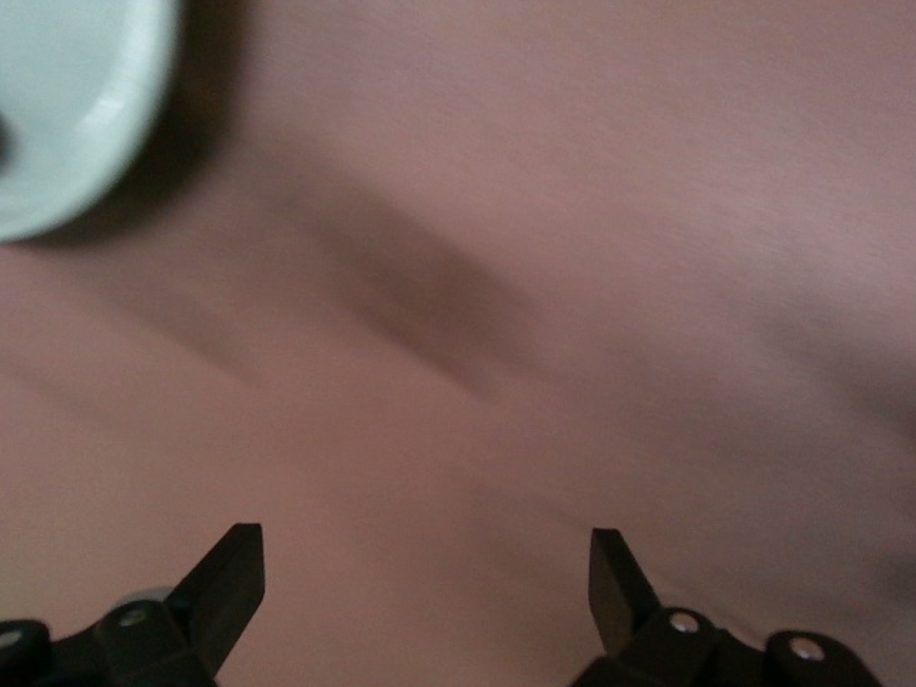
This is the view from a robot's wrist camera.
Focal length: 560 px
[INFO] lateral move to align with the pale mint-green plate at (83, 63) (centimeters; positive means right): -12
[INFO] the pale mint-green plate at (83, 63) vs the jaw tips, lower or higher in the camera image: higher
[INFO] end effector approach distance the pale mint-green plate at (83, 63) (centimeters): 4
